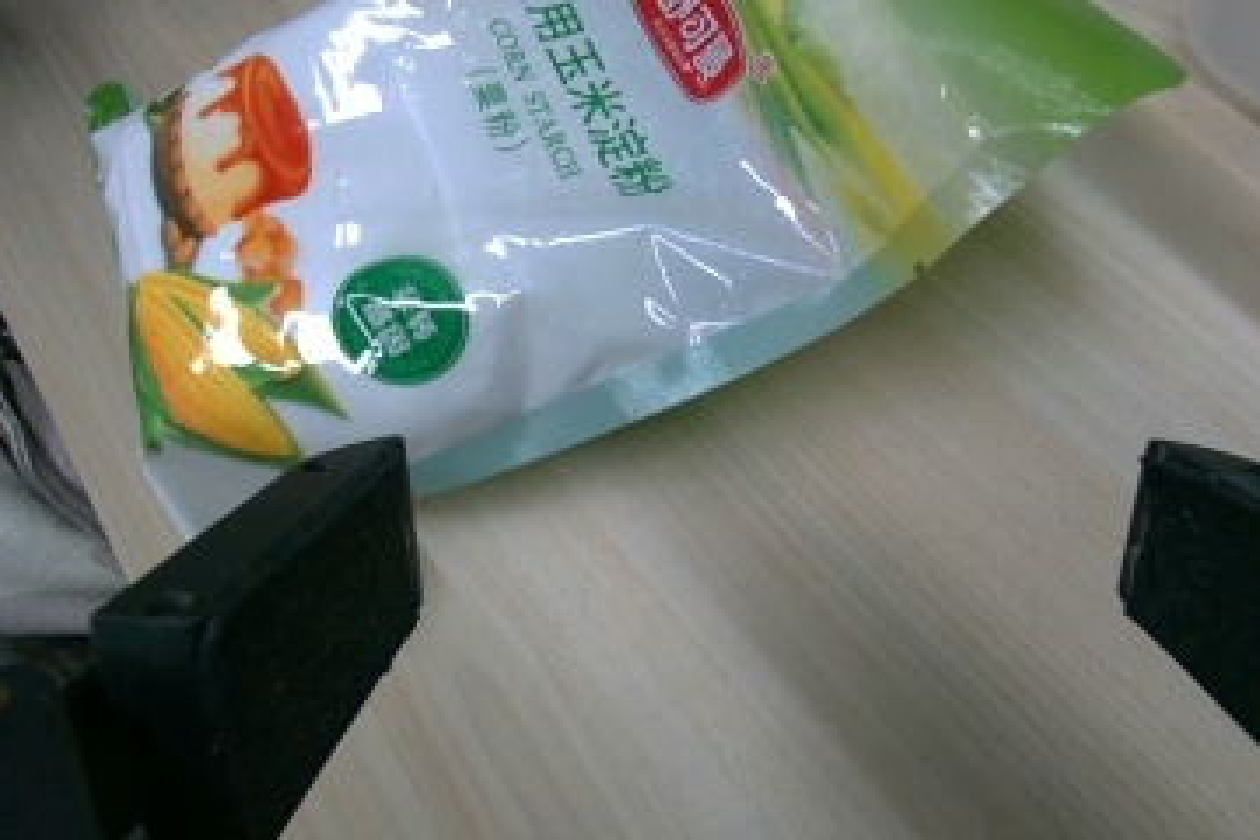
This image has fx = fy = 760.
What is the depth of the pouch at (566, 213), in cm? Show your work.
Real size ≈ 18.8 cm
Endpoints: (126, 293), (1104, 116)
Size in the image = √((1104 − 126)² + (293 − 116)²) = 994 px
Distance = focal length × real size / size in the image = 760 × 18.8 / 994 = 14.4 cm
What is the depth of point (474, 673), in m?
0.166
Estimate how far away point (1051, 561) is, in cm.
14.2
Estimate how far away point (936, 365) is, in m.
0.158
